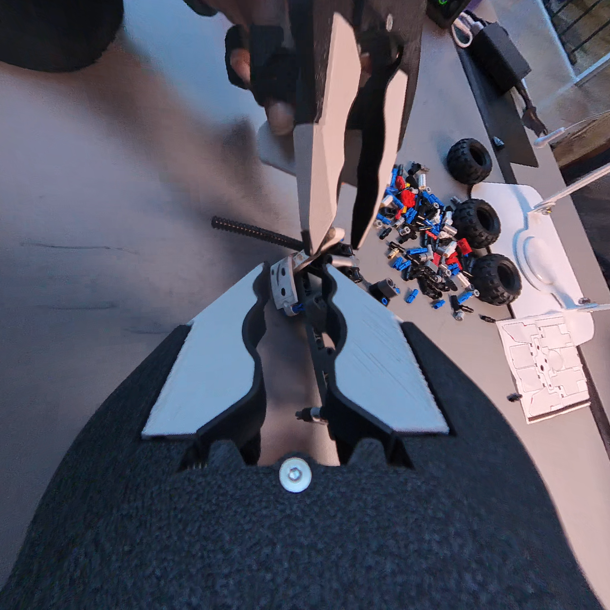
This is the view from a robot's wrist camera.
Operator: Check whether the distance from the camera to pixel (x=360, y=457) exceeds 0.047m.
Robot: Yes.
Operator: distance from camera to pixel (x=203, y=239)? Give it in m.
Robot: 0.197m.
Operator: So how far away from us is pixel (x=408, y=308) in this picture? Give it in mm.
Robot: 265mm.
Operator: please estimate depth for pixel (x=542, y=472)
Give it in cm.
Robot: 28.9cm.
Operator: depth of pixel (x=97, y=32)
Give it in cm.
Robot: 18.6cm.
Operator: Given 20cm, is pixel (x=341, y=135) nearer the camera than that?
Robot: Yes.
